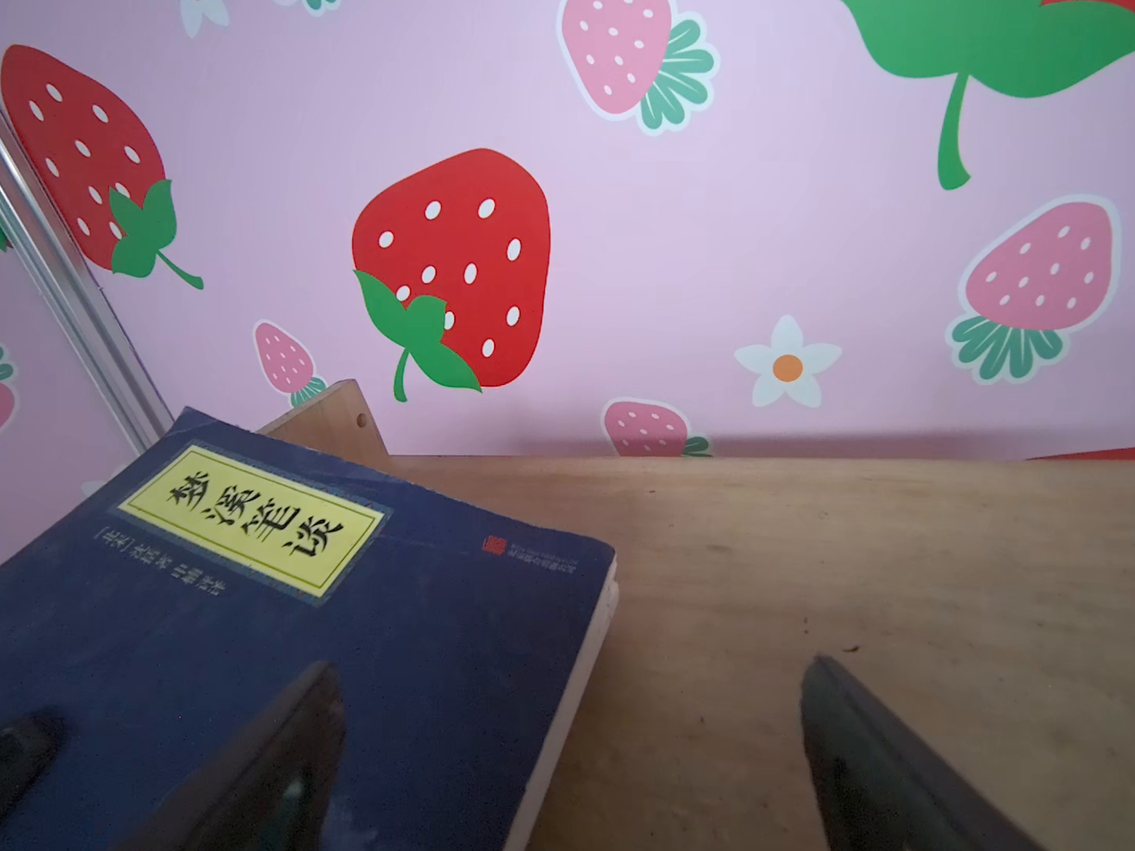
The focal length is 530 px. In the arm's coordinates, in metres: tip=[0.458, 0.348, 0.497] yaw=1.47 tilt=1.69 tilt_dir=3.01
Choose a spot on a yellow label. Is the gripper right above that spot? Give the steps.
Yellow label: pixel (261, 519)
Spot straight below the gripper: below the image
Gap right in the image ≈ -0.101 m
Gap up in the image ≈ 0.079 m
Image right, in the arm's axes = (cos(yaw), sin(yaw)) = (cos(1.47), sin(1.47)) = (0.101, 0.995)
Image up, in the arm's axes = (-sin(yaw), cos(yaw)) = (-0.995, 0.101)
Move = gap right × image right + gap up × image up = -0.101 × (0.101, 0.995) + 0.079 × (-0.995, 0.101) = (-0.089, -0.093) m
Goal = tip + move = (0.458, 0.348) + (-0.089, -0.093) = (0.369, 0.255) m
Distance to move = √((-0.089)² + (-0.093)²) = 0.129 m
Lined up (within 0.02 m)? 0.129 ≥ 0.02, so no
